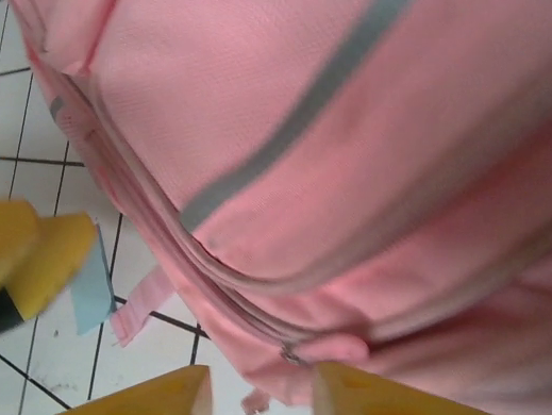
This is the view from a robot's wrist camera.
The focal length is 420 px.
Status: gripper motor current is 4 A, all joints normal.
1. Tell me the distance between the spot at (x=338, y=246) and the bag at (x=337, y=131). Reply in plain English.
Roughly 0.037 m.
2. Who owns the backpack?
Can't tell from the photo
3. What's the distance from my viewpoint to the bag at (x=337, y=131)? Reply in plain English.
I'd estimate 0.134 m.
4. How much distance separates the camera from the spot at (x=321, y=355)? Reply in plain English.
The depth is 0.154 m.
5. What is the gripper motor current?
The gripper motor current is 4 A.
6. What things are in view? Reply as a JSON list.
["pink backpack", "yellow gripper fingers", "light blue piece", "white tiled surface"]
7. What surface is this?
White tiles with dark lines
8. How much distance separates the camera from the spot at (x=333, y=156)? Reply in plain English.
Maybe 0.137 m.
